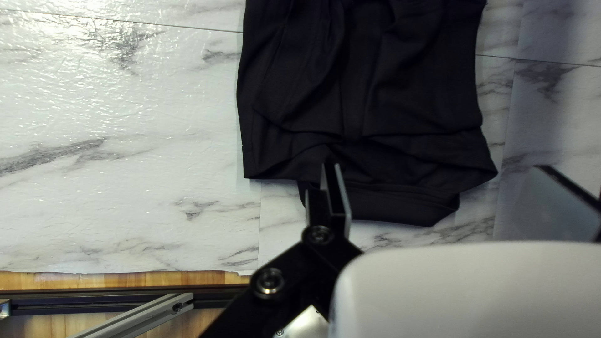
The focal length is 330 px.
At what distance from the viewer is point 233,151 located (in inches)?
14.71

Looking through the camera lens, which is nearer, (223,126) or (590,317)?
(590,317)

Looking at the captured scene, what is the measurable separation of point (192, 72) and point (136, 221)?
0.580 ft

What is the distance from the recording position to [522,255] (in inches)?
3.03

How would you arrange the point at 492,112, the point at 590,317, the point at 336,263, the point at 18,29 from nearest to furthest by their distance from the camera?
the point at 590,317 → the point at 336,263 → the point at 18,29 → the point at 492,112

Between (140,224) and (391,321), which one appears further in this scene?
(140,224)

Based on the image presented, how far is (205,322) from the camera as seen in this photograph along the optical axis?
1.324 ft

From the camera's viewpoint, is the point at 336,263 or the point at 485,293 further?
the point at 336,263

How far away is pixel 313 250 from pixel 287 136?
0.269 m

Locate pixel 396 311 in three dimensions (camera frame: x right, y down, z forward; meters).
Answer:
(0.021, 0.028, 0.067)

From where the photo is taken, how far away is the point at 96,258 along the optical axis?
0.368m

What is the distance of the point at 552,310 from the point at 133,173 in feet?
1.223

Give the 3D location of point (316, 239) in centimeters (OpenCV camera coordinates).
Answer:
(0.8, 2.2, 10.4)

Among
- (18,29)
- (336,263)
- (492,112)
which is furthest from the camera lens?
(492,112)

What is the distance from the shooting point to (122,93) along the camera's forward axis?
349 mm

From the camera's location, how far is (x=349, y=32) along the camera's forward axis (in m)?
0.365

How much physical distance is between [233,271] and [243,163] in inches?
5.20

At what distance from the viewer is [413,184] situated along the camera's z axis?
0.391m

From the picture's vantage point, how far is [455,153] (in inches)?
14.96

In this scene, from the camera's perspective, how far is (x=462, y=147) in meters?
0.382

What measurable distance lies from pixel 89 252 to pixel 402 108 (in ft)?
1.263

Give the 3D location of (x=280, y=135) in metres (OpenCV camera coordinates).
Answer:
(-0.011, -0.039, 0.360)

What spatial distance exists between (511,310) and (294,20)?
0.344 m
